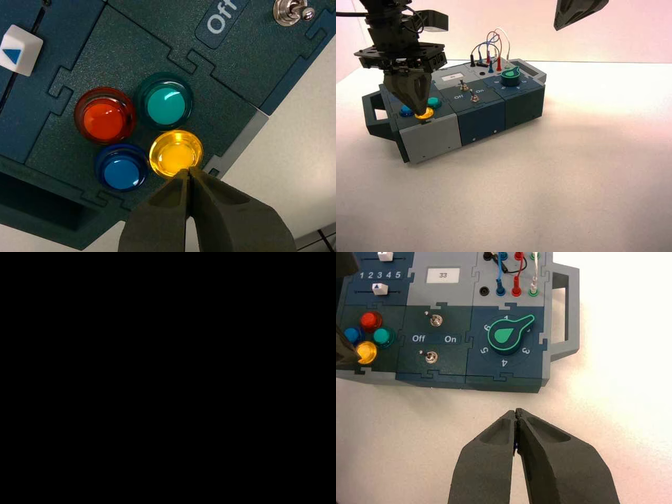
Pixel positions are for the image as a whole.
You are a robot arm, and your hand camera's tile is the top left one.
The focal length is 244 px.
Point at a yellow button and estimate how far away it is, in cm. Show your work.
Position in the image: (175, 153)
Opposite edges: (149, 162), (199, 141)
Span in the image = √((199 - 149)² + (162 - 141)²) = 54 px
Physical span ≈ 3.3 cm
Distance = focal length × physical span / span in the image = 244 × 3.3 / 54 = 14.9 cm
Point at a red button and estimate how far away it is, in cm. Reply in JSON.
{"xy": [105, 115], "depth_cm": 12.6}
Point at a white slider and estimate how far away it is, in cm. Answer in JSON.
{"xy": [18, 50], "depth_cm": 10.3}
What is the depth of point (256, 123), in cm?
14.9
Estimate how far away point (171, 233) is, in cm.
7.1
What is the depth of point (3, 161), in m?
0.14
